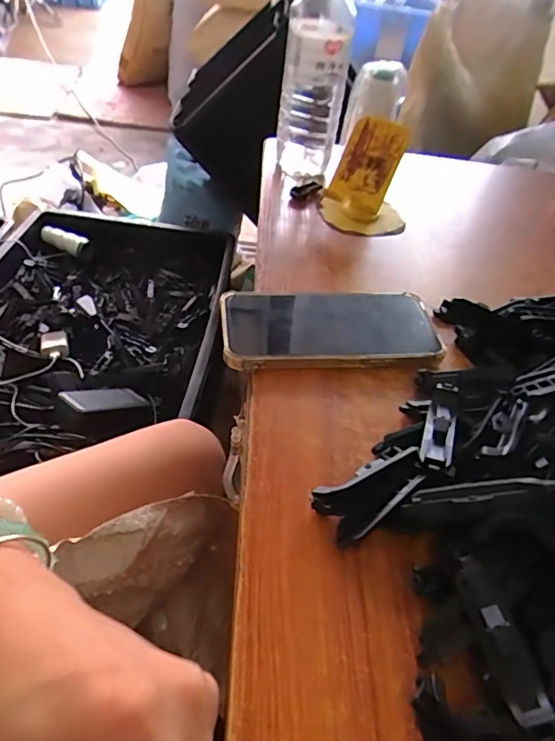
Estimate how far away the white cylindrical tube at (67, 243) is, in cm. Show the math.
Edges: (40, 230), (85, 248)
Real size across the line of sight ~ 9.6 cm
Apparent size = sqrt((85 - 40)**2 + (248 - 230)**2) = 48 px
Focal length ~ 520 px
Distance from the camera = focal length * real size / apparent size = 520 * 9.6 / 48 = 104.0 cm
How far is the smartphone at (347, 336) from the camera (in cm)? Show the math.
Edges: (222, 332), (437, 332)
Real size across the line of sight ~ 16.8 cm
Apparent size = 437 - 222 = 215 px
Distance from the camera = focal length * real size / apparent size = 520 * 16.8 / 215 = 40.6 cm
